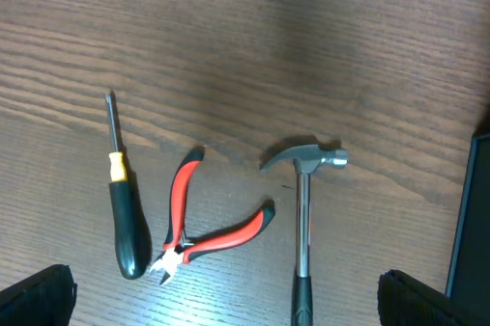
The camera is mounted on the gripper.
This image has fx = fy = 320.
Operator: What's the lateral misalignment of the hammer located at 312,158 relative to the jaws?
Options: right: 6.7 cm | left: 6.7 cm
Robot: right: 6.7 cm
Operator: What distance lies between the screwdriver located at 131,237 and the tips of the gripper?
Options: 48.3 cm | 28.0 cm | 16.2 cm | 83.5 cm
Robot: 16.2 cm
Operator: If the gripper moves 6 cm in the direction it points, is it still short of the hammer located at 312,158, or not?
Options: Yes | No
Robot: Yes
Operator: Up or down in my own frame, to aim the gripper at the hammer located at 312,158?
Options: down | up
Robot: down
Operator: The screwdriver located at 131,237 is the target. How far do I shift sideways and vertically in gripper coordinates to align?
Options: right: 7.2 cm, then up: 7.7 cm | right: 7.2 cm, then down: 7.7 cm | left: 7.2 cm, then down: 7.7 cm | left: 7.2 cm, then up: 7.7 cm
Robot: left: 7.2 cm, then down: 7.7 cm
